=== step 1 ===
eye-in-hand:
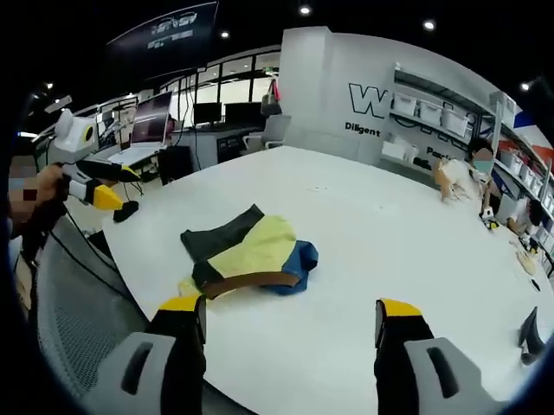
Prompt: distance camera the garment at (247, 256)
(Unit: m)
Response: 0.24 meters

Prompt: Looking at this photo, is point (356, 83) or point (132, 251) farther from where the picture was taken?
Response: point (356, 83)

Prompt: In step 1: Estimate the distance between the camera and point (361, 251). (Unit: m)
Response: 0.36 meters

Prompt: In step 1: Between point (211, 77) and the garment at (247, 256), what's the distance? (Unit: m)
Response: 4.99 meters

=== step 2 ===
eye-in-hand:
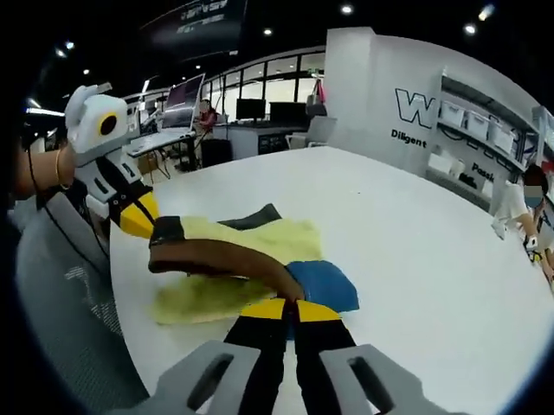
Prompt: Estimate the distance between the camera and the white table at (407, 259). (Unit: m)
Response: 0.27 meters

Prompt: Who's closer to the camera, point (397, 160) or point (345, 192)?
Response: point (345, 192)

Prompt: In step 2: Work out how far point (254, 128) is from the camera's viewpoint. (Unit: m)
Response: 2.01 meters

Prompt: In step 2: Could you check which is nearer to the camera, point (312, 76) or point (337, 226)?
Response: point (337, 226)

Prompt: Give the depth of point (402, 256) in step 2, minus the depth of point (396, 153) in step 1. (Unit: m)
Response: -1.47 meters

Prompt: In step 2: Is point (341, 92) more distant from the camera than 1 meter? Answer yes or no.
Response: yes

